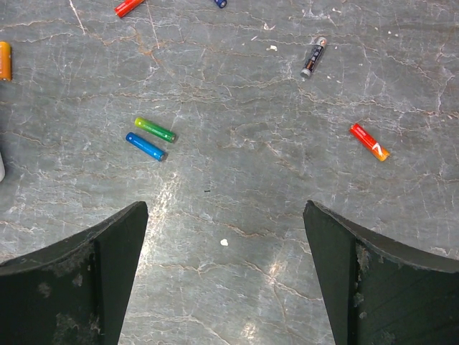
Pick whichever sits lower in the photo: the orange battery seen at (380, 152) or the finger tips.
The finger tips
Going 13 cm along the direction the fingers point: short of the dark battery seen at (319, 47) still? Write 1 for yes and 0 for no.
1
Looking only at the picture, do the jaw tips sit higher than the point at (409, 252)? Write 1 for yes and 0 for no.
1
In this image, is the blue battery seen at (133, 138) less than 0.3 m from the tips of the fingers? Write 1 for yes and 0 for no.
1
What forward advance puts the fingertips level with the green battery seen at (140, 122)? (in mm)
137 mm
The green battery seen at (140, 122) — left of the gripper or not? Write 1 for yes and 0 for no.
1
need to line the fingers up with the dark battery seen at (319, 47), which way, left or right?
Right
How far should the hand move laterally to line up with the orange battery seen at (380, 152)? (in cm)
Right 14.4 cm
